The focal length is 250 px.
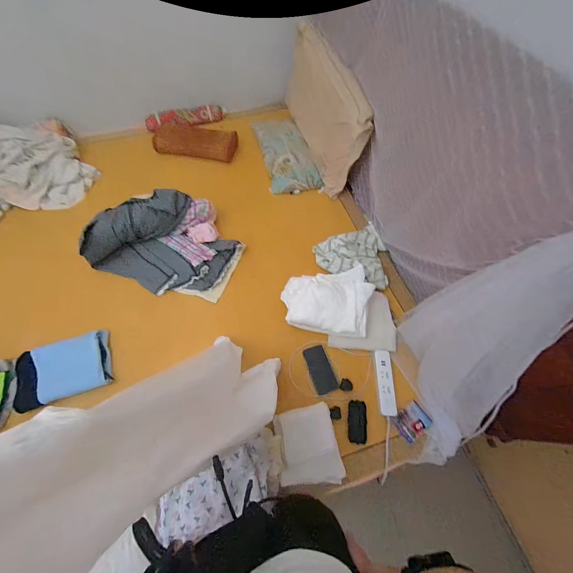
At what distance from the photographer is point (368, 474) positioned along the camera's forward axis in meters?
0.671

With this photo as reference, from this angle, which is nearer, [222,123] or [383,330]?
[383,330]

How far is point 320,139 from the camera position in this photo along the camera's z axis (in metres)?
1.119

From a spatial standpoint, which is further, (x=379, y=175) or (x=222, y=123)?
(x=222, y=123)

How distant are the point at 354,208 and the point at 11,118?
62.90 inches

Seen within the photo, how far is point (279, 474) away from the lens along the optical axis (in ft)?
2.141

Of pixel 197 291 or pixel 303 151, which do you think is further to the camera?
pixel 303 151

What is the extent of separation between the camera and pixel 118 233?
96.2 cm

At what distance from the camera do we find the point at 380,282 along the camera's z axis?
2.930 ft

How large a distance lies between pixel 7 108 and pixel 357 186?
1.600 metres

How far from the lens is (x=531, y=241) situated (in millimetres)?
379

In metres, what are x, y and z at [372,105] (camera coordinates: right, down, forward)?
(0.297, -0.620, 0.864)

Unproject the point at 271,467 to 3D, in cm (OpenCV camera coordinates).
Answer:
(-3.7, 46.8, 65.1)

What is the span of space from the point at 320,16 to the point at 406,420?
1.443 m

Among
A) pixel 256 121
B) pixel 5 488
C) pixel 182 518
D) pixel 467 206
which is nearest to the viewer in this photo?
pixel 5 488

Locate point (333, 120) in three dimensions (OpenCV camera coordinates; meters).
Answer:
(0.194, -0.680, 1.035)

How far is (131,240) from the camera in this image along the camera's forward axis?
3.215 feet

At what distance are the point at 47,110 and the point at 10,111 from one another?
0.135 metres

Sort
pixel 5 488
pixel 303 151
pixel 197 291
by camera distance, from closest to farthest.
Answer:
pixel 5 488 < pixel 197 291 < pixel 303 151

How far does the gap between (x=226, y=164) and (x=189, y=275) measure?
2.178 ft

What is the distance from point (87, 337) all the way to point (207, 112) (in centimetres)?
123.6

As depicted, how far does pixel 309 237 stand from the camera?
4.083 ft

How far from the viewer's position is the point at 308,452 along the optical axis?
0.682 meters
